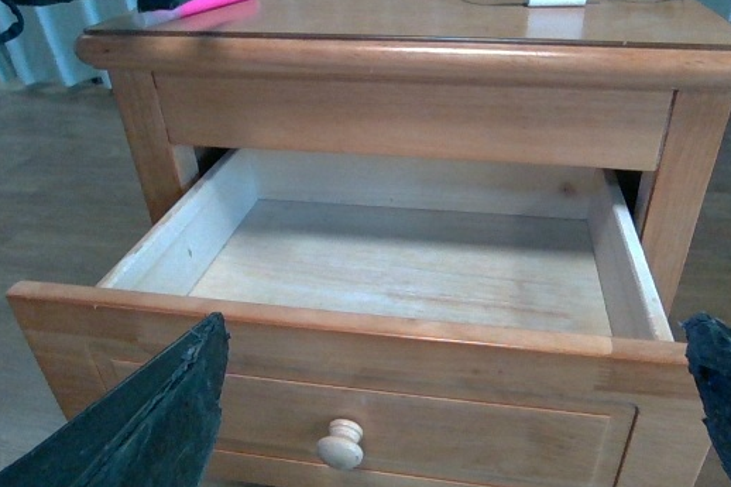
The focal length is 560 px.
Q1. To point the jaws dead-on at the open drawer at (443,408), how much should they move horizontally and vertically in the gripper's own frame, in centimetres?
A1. right 1.3 centimetres, down 16.7 centimetres

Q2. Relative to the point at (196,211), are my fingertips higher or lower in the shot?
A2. lower

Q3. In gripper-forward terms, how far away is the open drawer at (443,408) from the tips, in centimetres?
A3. 12.1 centimetres

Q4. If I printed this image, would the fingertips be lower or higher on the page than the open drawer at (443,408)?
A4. higher

